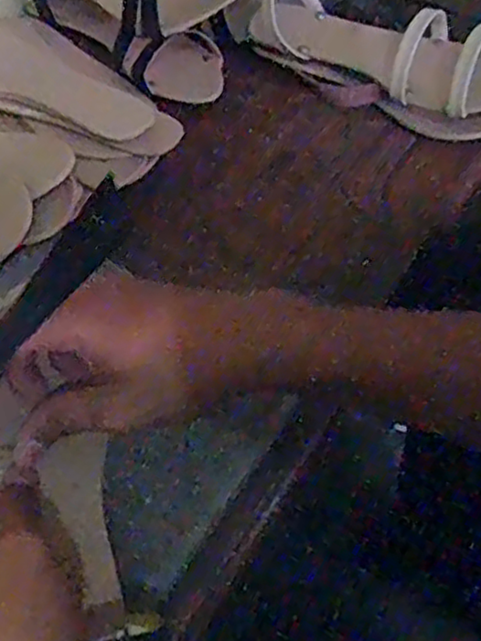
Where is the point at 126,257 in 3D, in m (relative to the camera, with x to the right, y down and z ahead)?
(-0.078, -0.044, 0.469)

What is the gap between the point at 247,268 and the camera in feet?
1.551

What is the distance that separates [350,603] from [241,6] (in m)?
0.461

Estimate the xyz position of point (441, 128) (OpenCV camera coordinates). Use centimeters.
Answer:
(15.8, -15.3, 55.4)

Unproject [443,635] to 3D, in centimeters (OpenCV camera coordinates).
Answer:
(9.9, 15.5, 36.6)

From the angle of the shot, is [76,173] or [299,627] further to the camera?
[76,173]

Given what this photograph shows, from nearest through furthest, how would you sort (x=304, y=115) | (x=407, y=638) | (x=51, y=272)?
(x=407, y=638) < (x=51, y=272) < (x=304, y=115)

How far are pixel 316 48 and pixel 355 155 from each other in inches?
4.37

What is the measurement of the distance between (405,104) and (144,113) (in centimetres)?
20.9

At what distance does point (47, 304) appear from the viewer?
1.465 feet

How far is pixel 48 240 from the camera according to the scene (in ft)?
1.491

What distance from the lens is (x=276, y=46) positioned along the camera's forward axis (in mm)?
583

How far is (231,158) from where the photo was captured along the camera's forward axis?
1.788 ft

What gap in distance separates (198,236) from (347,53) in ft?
0.752

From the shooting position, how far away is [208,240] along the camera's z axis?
1.596ft

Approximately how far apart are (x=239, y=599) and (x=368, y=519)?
0.080 metres

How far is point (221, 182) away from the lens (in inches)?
20.65

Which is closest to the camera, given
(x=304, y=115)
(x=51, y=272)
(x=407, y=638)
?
(x=407, y=638)

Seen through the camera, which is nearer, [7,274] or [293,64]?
[7,274]

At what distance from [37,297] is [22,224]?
5.2cm

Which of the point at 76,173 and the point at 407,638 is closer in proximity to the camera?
the point at 407,638

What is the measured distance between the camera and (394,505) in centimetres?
38.6

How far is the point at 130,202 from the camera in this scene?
1.588 feet
